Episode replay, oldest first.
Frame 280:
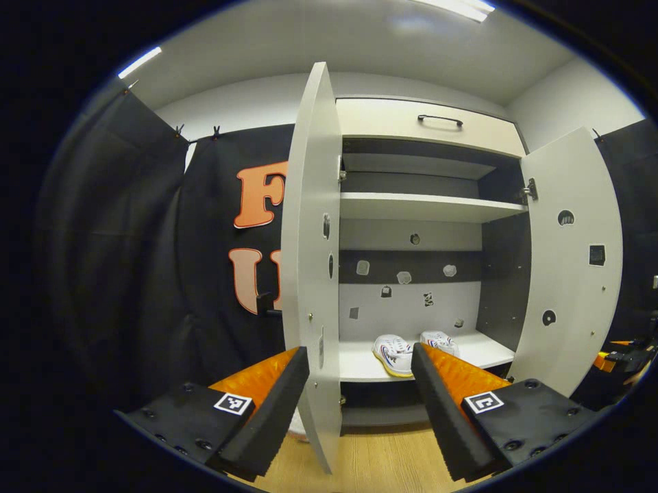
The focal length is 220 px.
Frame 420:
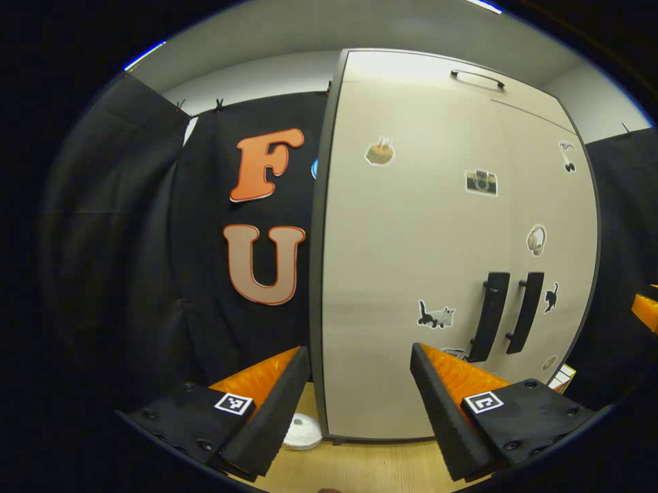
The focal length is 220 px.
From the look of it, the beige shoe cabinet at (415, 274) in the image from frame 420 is 0.296 m from the camera.
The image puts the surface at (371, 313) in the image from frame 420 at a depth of 0.306 m.
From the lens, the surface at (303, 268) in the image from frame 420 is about 0.777 m away.
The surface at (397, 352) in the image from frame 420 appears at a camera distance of 0.301 m.
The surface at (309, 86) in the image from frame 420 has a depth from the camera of 0.853 m.
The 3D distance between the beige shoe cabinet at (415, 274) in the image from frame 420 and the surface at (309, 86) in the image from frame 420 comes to 1.167 m.
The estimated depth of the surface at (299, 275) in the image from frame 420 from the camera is 0.783 m.
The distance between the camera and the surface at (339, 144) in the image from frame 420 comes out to 0.311 m.
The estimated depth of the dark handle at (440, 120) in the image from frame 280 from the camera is 0.435 m.
